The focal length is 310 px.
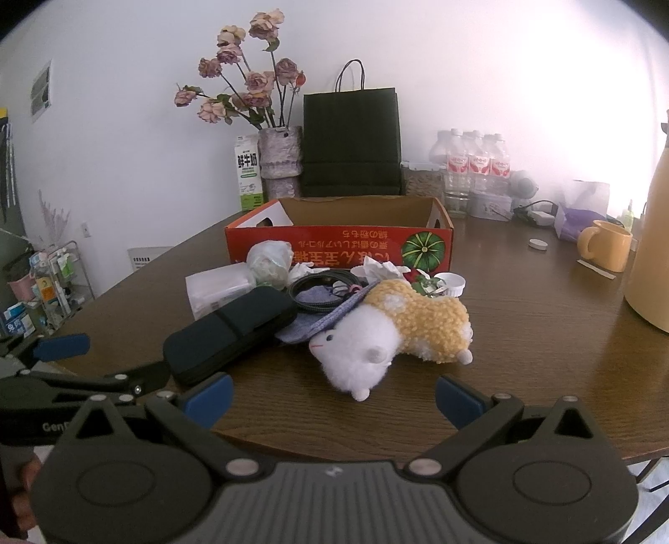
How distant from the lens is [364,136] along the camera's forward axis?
710mm

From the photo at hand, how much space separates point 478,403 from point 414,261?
33.5 centimetres

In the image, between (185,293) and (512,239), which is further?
(512,239)

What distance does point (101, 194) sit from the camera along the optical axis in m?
1.17

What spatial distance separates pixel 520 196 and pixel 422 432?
2.531 feet

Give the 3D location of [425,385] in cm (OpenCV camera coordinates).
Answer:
(7.8, 7.2, 25.3)

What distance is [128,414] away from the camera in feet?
0.23

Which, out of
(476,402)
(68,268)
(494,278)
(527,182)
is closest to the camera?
(476,402)

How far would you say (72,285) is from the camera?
1.56 metres

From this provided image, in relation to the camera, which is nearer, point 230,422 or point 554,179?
point 230,422

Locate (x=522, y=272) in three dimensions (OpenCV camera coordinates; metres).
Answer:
(0.293, -0.046, 0.425)

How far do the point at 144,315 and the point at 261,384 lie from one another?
24.1 cm

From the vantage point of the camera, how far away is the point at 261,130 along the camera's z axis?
76.7 cm

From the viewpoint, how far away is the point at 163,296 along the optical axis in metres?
0.43

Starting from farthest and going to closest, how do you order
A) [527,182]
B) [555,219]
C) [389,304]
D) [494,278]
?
[527,182]
[555,219]
[494,278]
[389,304]

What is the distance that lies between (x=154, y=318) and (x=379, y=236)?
0.32 metres

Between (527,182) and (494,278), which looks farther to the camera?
(527,182)

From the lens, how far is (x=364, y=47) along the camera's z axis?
66.6 centimetres

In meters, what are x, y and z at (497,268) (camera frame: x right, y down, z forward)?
(0.253, -0.052, 0.438)

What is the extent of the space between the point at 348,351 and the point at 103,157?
156.7cm

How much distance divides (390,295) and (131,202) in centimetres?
138.6

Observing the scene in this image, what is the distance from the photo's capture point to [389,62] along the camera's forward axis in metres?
0.68

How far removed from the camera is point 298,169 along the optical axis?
816 millimetres
